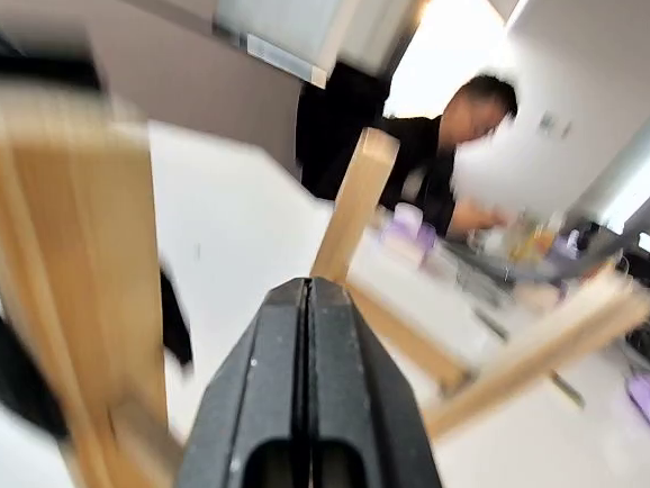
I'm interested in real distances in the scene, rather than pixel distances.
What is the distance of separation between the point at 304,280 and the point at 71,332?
0.063 meters

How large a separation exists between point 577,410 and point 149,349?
63.9 centimetres

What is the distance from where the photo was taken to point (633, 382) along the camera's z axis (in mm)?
631

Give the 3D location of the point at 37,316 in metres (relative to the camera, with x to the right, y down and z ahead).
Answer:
(-0.072, 0.018, 0.083)

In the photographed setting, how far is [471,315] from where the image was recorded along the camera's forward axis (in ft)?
2.099

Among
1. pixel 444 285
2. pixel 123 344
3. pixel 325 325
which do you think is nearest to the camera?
pixel 325 325

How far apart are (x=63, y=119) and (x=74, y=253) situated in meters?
0.030

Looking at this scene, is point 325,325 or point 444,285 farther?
point 444,285

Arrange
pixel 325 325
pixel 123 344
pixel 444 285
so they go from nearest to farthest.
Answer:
pixel 325 325, pixel 123 344, pixel 444 285

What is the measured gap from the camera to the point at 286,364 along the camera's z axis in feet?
0.203

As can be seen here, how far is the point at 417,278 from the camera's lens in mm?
682

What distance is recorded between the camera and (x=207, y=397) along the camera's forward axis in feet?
0.200

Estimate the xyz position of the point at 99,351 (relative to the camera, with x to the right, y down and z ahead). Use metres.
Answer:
(-0.065, 0.031, 0.096)

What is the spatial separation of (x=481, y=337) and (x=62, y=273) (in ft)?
2.038

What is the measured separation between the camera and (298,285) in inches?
3.59

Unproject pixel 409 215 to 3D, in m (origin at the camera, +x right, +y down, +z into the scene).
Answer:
(0.186, -0.062, 0.758)

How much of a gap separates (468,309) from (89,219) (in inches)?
26.78

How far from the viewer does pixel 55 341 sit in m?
0.086

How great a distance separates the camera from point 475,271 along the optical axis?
2.878 ft

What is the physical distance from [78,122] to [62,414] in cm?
8.5

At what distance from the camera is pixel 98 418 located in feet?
0.344
